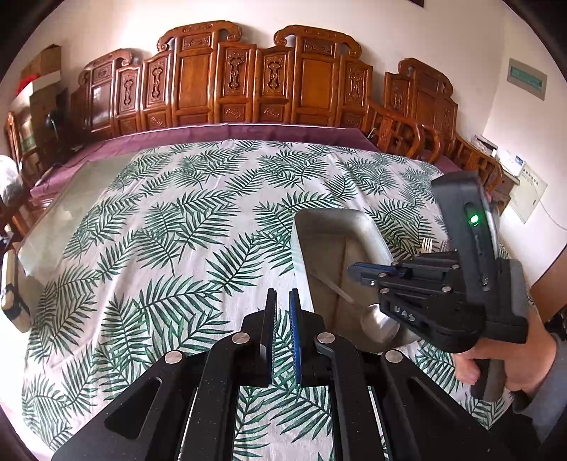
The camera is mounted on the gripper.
Q: So is the point at (389, 217) further from the camera than 23 cm, would you say? True or false?
A: true
Q: Find the depth of the point at (100, 257). Measure in centimeters. A rough figure will do.
A: approx. 27 cm
Q: From the camera, how far is the point at (404, 152) in centimeters? A rough figure will do.
A: approx. 81 cm
Q: Estimate how far from the lens the point at (292, 94) is. Measure in centimeters. A rough figure will do.
A: approx. 104 cm
